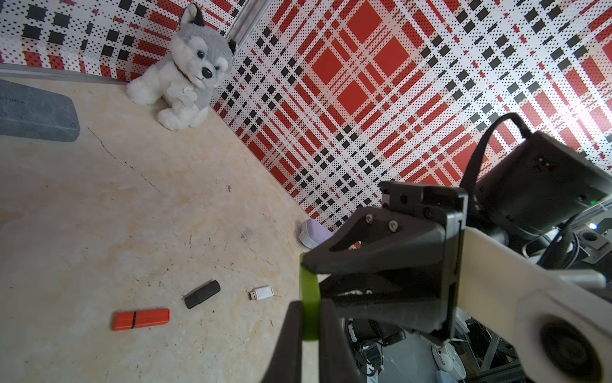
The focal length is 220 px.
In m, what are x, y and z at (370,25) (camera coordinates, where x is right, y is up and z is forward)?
(0.178, 0.428, 0.591)

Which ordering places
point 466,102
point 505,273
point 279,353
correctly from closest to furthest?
point 279,353
point 505,273
point 466,102

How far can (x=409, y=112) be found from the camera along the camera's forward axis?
2.089ft

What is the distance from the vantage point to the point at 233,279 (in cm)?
40.0

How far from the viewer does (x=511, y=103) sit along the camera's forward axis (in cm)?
57.2

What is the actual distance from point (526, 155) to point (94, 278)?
45.0 centimetres

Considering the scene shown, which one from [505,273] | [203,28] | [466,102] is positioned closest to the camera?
[505,273]

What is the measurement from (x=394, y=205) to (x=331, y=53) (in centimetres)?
61.2

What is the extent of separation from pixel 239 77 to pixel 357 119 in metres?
0.411

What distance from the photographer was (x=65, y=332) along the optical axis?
0.229m

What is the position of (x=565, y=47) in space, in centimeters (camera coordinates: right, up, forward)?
(63.3, 32.8, 51.1)

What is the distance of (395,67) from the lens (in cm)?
60.9

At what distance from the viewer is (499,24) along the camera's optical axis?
52.7cm

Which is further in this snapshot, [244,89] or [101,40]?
[244,89]

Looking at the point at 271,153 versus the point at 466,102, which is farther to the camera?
the point at 271,153

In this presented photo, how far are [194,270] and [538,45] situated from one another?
90.3 centimetres

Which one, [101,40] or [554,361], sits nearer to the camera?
[554,361]

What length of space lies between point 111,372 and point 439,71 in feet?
2.732

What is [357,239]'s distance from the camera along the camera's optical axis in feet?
0.512

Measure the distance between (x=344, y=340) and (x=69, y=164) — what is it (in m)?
0.437

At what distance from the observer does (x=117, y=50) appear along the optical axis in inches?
18.60

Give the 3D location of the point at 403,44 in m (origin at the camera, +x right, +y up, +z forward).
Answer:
(0.268, 0.377, 0.587)

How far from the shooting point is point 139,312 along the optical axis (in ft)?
0.894
